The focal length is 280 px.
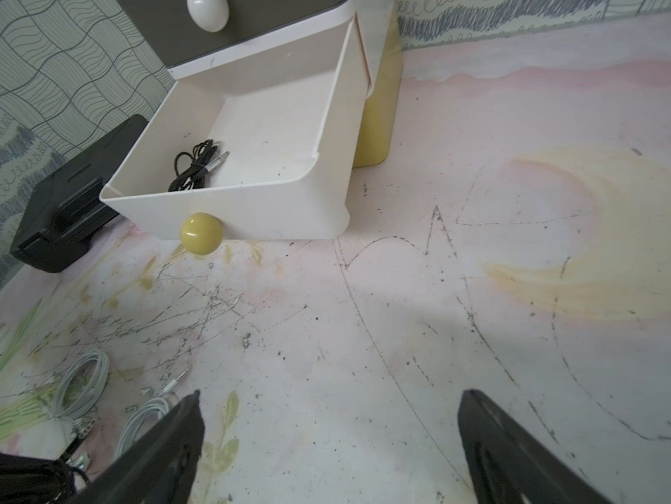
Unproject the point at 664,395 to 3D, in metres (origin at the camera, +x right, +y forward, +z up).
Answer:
(0.177, 0.157, -0.072)

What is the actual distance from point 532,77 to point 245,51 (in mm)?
299

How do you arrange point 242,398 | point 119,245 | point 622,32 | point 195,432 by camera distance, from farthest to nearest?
point 119,245 > point 622,32 > point 242,398 > point 195,432

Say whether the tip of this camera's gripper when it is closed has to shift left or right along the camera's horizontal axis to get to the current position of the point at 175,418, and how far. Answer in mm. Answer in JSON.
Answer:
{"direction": "left", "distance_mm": 45}

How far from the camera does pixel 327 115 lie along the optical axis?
16.9cm

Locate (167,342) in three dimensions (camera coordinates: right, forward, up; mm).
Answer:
(-175, 291, -88)

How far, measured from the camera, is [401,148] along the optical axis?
31.9 centimetres

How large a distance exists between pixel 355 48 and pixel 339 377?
0.792 ft

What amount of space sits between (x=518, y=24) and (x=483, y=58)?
85 mm

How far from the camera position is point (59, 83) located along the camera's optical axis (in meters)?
0.521

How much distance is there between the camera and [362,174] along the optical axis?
1.047 ft

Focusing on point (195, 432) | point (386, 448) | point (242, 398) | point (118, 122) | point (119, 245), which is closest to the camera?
point (195, 432)

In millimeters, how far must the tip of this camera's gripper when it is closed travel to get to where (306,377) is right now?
139

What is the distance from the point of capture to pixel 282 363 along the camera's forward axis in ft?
0.784

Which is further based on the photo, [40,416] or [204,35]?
[40,416]

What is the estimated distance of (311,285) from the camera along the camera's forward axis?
26.8 centimetres

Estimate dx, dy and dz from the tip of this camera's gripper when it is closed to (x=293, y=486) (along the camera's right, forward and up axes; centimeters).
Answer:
(-2.7, 9.6, -9.9)

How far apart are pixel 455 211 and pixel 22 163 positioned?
73.4 cm

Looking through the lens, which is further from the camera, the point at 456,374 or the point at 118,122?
the point at 118,122

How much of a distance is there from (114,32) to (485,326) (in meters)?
0.837

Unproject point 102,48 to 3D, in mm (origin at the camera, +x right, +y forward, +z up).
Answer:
(-484, 566, 393)

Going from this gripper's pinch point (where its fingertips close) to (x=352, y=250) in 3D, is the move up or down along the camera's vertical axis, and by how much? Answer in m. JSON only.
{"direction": "up", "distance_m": 0.051}

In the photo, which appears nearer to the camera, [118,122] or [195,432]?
[195,432]

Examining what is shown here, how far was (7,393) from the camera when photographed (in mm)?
336

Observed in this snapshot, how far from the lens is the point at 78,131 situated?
0.557m

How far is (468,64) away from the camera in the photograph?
1.163 ft

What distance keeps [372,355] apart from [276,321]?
9.4 cm
